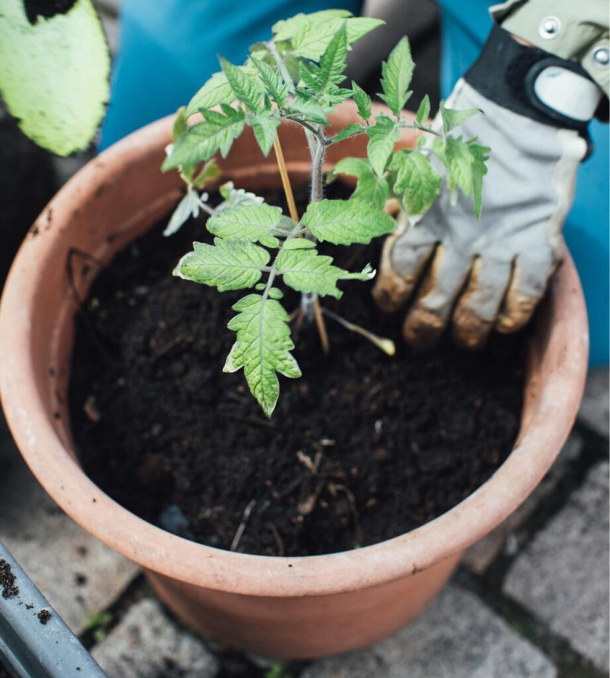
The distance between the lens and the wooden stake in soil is 0.640 m.
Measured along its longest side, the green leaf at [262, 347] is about 0.062 m.
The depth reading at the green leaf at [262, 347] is 0.525 m.
